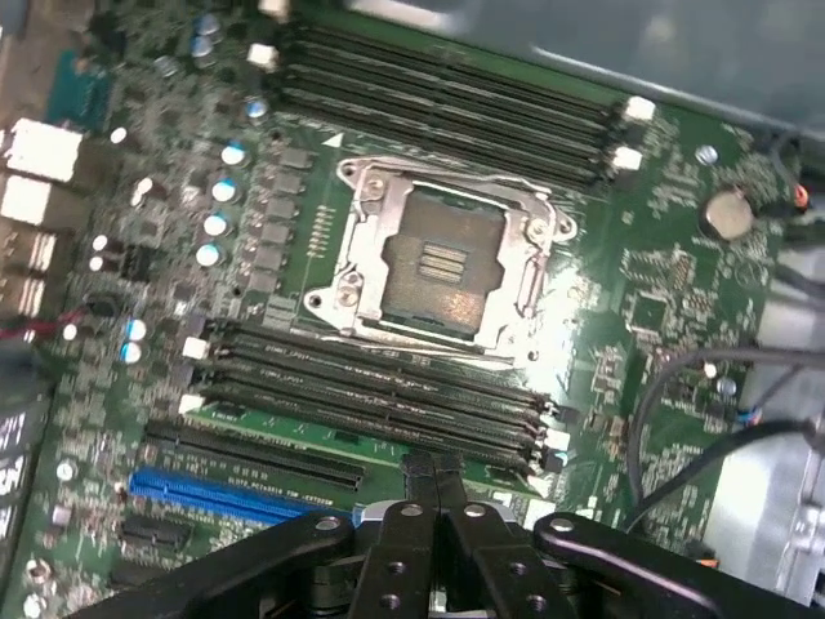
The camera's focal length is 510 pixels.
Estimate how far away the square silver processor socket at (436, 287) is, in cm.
21.0
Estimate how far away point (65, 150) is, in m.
0.176
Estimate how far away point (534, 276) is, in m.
0.211
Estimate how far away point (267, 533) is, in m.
0.096
